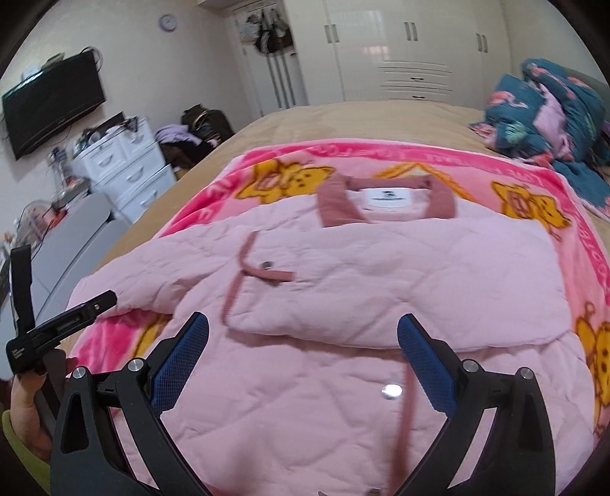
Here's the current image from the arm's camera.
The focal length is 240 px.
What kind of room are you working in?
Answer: A bedroom
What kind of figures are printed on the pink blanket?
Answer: Yellow cartoon animals
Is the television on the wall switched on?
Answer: No, its screen is dark
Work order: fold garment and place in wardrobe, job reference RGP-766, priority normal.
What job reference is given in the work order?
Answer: The job reference is RGP-766.
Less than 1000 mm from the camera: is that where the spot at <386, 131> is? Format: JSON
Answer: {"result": true}
